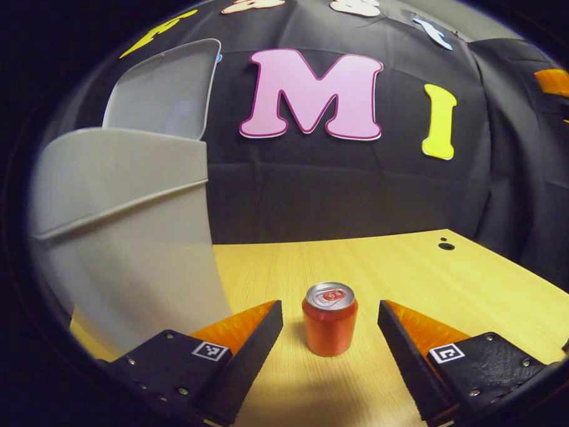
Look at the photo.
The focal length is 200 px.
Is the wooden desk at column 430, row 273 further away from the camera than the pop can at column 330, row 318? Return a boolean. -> True
